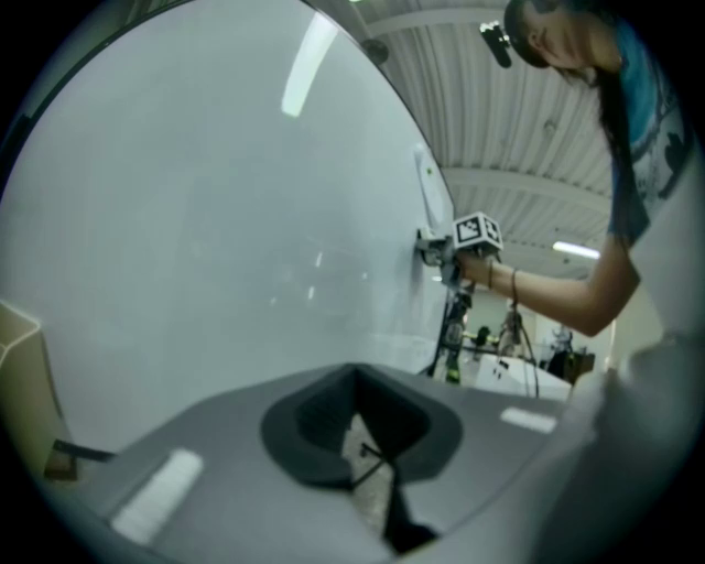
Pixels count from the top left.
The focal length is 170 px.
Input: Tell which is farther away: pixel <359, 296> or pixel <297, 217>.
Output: Pixel <359, 296>.
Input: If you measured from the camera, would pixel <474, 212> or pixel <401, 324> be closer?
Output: Pixel <401, 324>.
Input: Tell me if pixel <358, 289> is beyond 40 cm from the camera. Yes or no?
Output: No.
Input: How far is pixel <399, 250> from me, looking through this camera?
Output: 37.1 cm.
